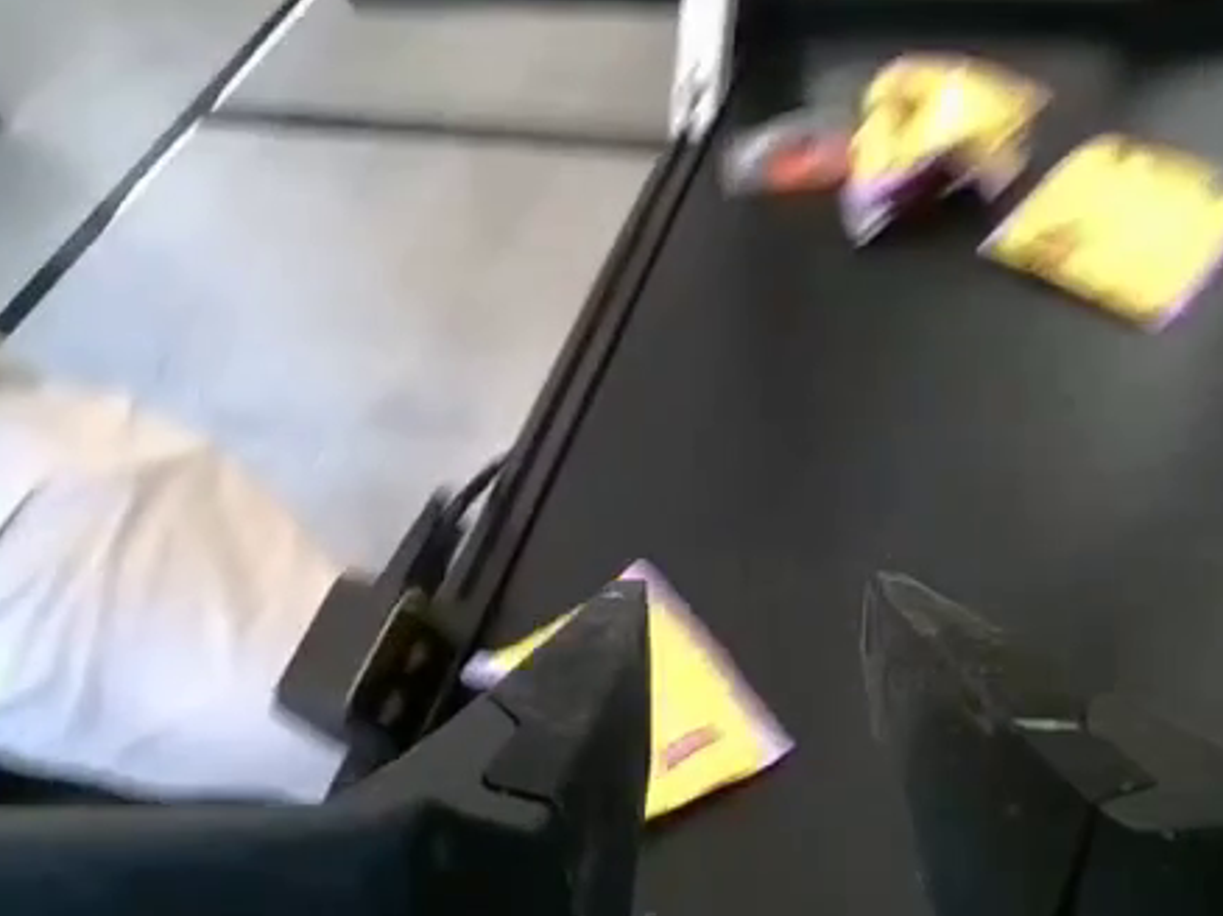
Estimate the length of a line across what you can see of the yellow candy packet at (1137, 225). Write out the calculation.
Real span ~ 7.9 cm
Opposite edges: (1042, 182), (1220, 263)
Span in pixels = sqrt((1220 - 1042)**2 + (263 - 182)**2) = 196 px
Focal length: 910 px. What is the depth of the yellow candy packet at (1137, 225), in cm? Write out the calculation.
Depth = focal length * real span / span in pixels = 910 * 7.9 / 196 = 36.7 cm
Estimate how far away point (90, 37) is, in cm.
244.7
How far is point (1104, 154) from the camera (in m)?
0.399
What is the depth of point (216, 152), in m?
2.032
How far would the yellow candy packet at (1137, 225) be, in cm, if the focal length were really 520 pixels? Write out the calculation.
Depth = focal length * real span / span in pixels = 520 * 7.9 / 196 = 21.0 cm
